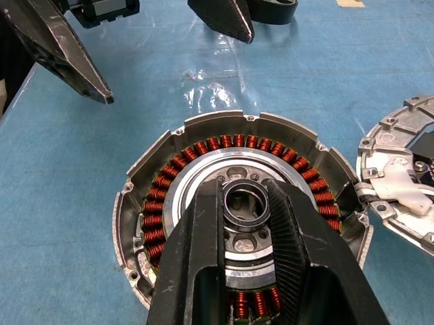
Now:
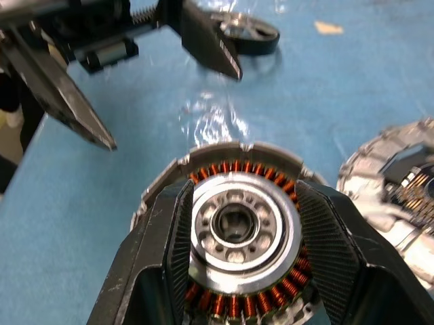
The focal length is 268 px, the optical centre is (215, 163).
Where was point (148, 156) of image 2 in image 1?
[146, 122]
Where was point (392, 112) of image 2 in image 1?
[417, 92]
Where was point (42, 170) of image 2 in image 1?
[23, 131]
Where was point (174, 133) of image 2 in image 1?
[176, 100]
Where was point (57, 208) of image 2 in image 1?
[39, 174]
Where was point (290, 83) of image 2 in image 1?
[306, 55]
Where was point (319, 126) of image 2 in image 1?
[337, 103]
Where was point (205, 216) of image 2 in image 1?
hidden
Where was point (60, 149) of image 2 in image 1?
[45, 110]
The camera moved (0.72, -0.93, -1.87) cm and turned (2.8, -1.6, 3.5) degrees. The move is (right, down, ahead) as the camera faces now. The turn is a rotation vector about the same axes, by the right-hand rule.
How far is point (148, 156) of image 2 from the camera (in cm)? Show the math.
In image 1: (146, 122)
Lens distortion: small
With the camera's turn undone = (146, 122) rotated by (-2.8, 1.6, -3.5) degrees = (152, 140)
Shift in y = 140 - 156 = -16 px
Pixels from centre = 140 - 163 = -23 px
Depth = (focal length * move down - pixels from centre * move ahead) / shift = (268 * (-0.93) - (-23) * (-1.87)) / (-16) = (-249.24 - 43.01) / (-16) = -292.25 / (-16) = 18.3 cm
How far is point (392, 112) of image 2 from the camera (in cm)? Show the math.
In image 1: (417, 92)
Lens distortion: small
With the camera's turn undone = (417, 92) rotated by (-2.8, 1.6, -3.5) degrees = (422, 92)
Shift in x = 422 - 392 = 30 px
Pixels from centre = 422 - 215 = 207 px
Depth = (focal length * move right - pixels from centre * move ahead) / shift = (268 * 0.72 - 207 * (-1.87)) / 30 = (192.96 - (-387.09)) / 30 = 580.05 / 30 = 19.3 cm
